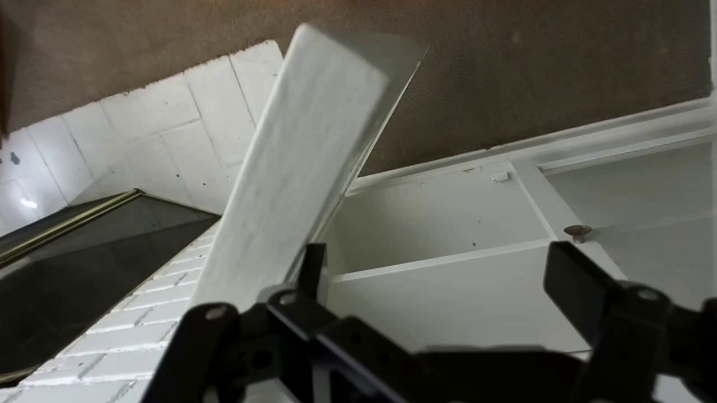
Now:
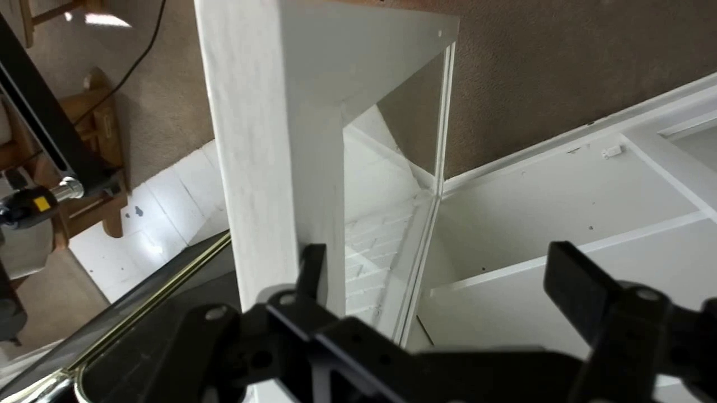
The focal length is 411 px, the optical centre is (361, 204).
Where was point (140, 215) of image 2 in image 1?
[15, 163]
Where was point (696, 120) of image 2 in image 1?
[569, 160]
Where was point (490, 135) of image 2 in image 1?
[399, 143]
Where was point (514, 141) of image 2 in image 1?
[419, 152]
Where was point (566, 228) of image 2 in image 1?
[453, 241]
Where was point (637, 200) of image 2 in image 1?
[515, 225]
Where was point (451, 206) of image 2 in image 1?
[352, 205]
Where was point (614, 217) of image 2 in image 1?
[494, 237]
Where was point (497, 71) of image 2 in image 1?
[413, 83]
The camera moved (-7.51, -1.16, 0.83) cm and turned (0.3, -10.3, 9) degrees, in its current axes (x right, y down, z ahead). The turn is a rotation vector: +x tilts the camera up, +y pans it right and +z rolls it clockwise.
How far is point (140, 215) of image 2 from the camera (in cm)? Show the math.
Same point in image 1: (15, 163)
Lens distortion: small
Corrected for the turn = (15, 163) rotated by (-0.3, 10.3, -9) degrees = (124, 213)
Disparity in x = 124 - 140 = -16 px
Pixels from centre = 124 - 361 = -237 px
Depth = (focal length · move right - pixels from centre · move ahead) / disparity = (411 · (-7.51) - (-237) · 0.83) / (-16) = (-3086.61 - (-196.71)) / (-16) = -2889.9 / (-16) = 180.6 cm
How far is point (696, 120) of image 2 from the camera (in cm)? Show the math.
Same point in image 1: (569, 160)
Lens distortion: small
Corrected for the turn = (569, 160) rotated by (-0.3, 10.3, -9) degrees = (661, 115)
Disparity in x = 661 - 696 = -35 px
Pixels from centre = 661 - 361 = 300 px
Depth = (focal length · move right - pixels from centre · move ahead) / disparity = (411 · (-7.51) - 300 · 0.83) / (-35) = (-3086.61 - 249) / (-35) = -3335.61 / (-35) = 95.3 cm
